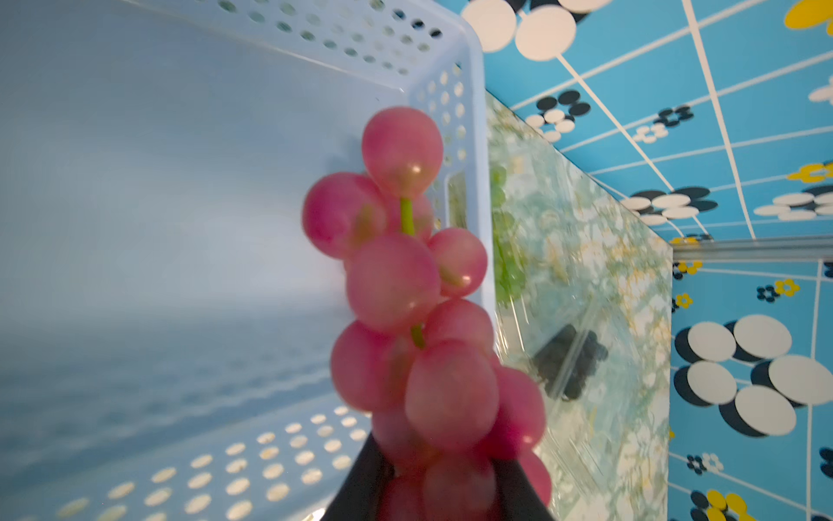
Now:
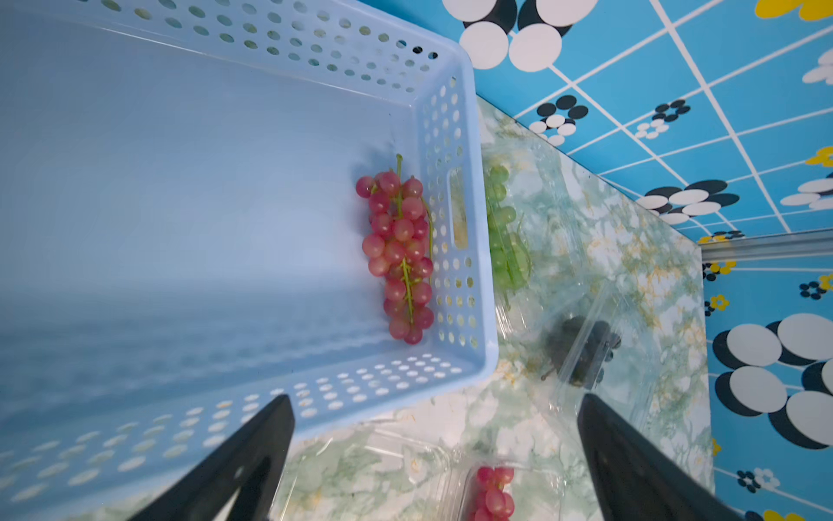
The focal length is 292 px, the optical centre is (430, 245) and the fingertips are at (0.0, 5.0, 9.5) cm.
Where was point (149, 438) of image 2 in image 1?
out of view
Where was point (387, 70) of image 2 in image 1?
[377, 46]
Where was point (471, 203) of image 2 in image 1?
[474, 211]
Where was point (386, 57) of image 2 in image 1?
[377, 30]
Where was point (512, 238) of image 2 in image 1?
[508, 247]
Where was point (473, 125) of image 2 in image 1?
[480, 124]
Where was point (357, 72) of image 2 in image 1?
[340, 44]
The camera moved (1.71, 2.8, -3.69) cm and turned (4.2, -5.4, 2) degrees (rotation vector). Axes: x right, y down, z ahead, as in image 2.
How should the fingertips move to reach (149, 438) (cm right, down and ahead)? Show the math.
Same point in image 1: out of view, so can't triangulate
Depth by eye: about 15.6 cm
Right of the camera: about -15.1 cm
Down from the camera: about 9.7 cm
Offset = (right, down, depth) - fingertips = (-15.1, 9.7, 15.6) - (0.0, 5.0, 9.5) = (-15.1, 4.7, 6.1) cm
Between the fingers? no
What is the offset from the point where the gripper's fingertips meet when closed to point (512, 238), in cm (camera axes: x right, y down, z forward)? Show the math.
Same point in image 1: (508, 247)
Lens distortion: small
Corrected for the turn = (508, 247) rotated by (-4.2, 5.4, -2) degrees = (539, 266)
Disparity in y = 266 - 238 = 28 px
Pixels from centre = 266 - 245 = 21 px
Depth = (focal length * move down - pixels from centre * move ahead) / disparity = (292 * 2.8 - 21 * (-3.69)) / 28 = (817.6 - (-77.49)) / 28 = 895.09 / 28 = 32.0 cm
Right of the camera = (x - centre x) * depth / focal length = (512 - 430) * 32.0 / 292 = 9.0 cm
Down from the camera = (y - centre y) * depth / focal length = (238 - 245) * 32.0 / 292 = -0.8 cm
Offset = (right, down, depth) - fingertips = (9.0, -0.8, 32.0) - (0.0, 5.0, 9.5) = (9.0, -5.8, 22.5) cm
Between the fingers? no
